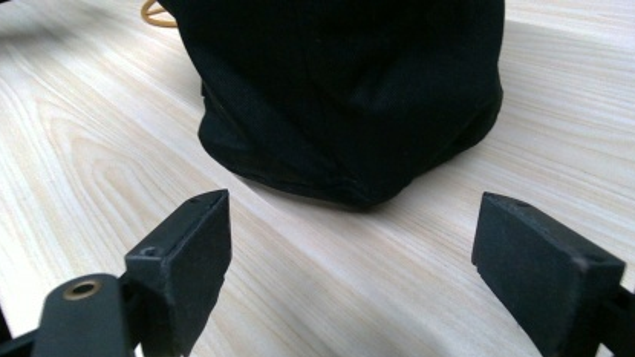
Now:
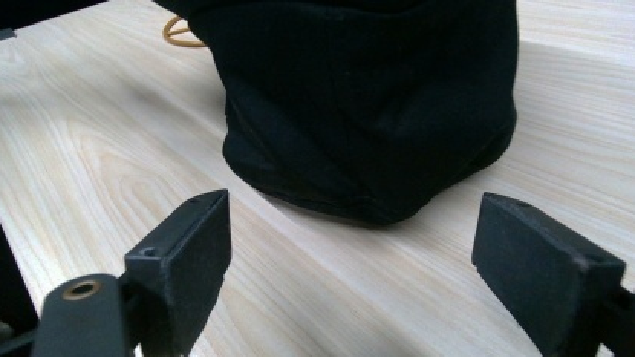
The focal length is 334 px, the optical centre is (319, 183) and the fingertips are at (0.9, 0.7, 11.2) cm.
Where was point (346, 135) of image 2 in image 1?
[320, 112]
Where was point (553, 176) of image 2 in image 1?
[538, 158]
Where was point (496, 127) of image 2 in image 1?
[479, 104]
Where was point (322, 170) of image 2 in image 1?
[297, 150]
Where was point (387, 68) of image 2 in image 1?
[361, 38]
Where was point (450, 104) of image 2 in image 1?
[429, 79]
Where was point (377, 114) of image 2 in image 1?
[352, 86]
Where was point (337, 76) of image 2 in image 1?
[307, 47]
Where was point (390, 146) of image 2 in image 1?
[367, 123]
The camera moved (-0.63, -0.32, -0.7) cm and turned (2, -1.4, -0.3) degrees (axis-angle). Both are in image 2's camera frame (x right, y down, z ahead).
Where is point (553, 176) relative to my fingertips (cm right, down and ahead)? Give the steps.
In image 1: (538, 158)
Lens distortion: small
With the camera's turn undone = (538, 158) rotated by (-2, 1.4, 0.3) degrees = (550, 171)
Parallax in y = 171 − 176 = -5 px, too small to triangulate
Estimated depth ≈ 18.2 cm
Right of the camera ≈ 12.9 cm
Down from the camera ≈ -0.4 cm
From the fingertips = (right, down, depth) − fingertips = (12.9, -0.4, 18.2) − (0.9, 0.7, 11.2) = (12.0, -1.1, 7.0) cm
Between the fingers? no
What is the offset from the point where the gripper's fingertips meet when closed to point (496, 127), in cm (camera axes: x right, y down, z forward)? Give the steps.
In image 1: (479, 104)
Lens distortion: small
With the camera's turn undone = (479, 104) rotated by (-2, 1.4, 0.3) degrees = (488, 116)
Parallax in y = 116 − 127 = -11 px
Pixels from centre = 116 − 183 = -67 px
Depth = (focal length × move down − pixels from centre × move ahead) ÷ parallax = (334 × (-0.32) − (-67) × (-0.7)) ÷ (-11) = (-106.88 − 46.9) ÷ (-11) = -153.78 ÷ (-11) = 14.0 cm
Right of the camera = (x − centre x) × depth ÷ focal length = (496 − 319) × 14.0 ÷ 334 = 7.4 cm
Down from the camera = (y − centre y) × depth ÷ focal length = (127 − 183) × 14.0 ÷ 334 = -2.3 cm
From the fingertips = (right, down, depth) − fingertips = (7.4, -2.3, 14.0) − (0.9, 0.7, 11.2) = (6.5, -3.0, 2.8) cm
Between the fingers? no
